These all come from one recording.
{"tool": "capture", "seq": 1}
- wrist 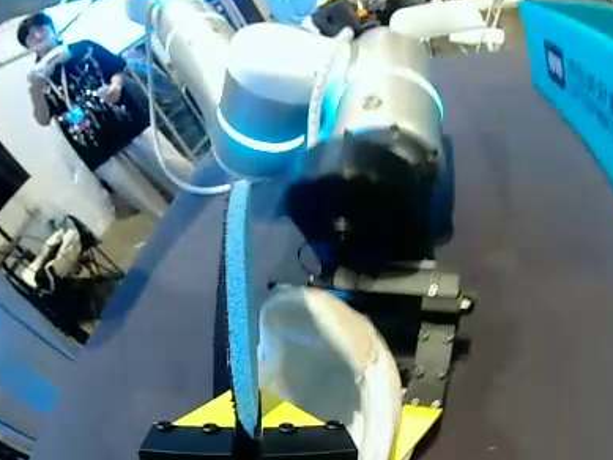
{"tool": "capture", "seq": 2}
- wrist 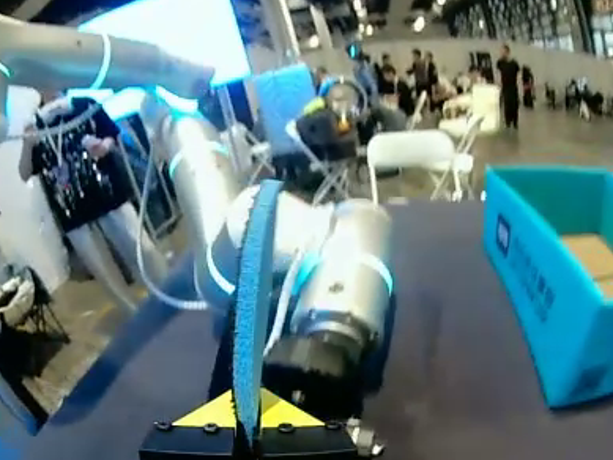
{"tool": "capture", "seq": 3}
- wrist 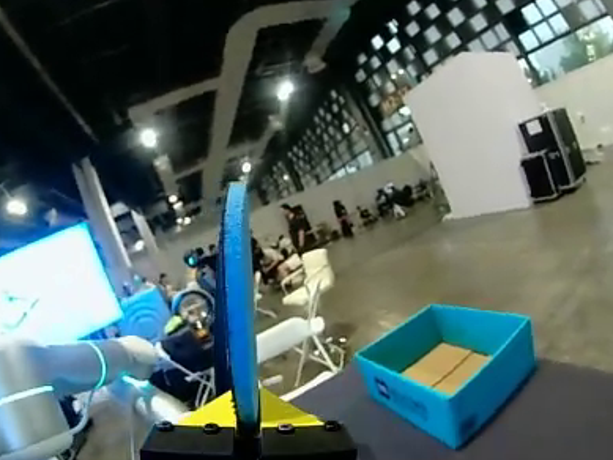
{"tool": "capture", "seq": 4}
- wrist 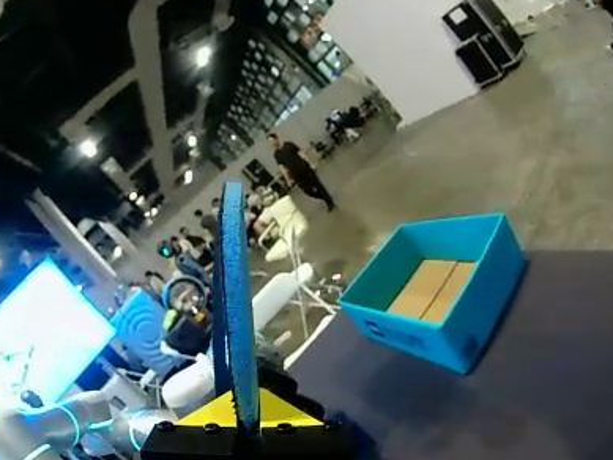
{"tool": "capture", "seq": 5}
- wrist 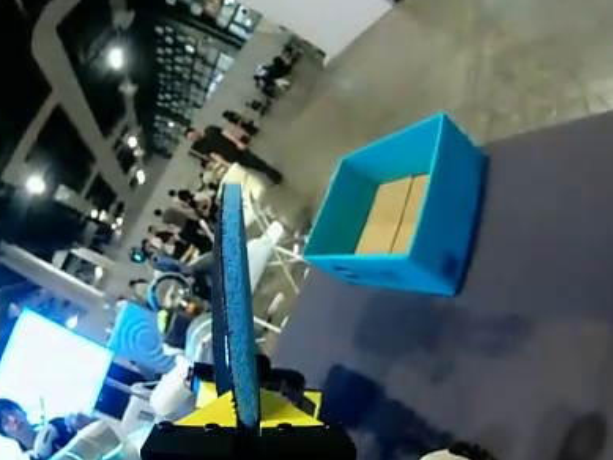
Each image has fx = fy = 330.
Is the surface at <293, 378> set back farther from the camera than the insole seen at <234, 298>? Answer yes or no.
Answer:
Yes.
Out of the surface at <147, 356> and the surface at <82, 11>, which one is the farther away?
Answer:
The surface at <82, 11>.
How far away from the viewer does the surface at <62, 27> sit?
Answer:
Approximately 3746 mm.
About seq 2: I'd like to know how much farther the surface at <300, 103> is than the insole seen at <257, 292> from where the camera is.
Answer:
Approximately 2841 mm.
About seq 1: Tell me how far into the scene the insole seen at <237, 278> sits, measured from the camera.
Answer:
Approximately 91 mm.
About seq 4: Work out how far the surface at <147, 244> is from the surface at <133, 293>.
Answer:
Approximately 3379 mm.
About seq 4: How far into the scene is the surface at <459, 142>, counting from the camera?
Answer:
Approximately 3922 mm.
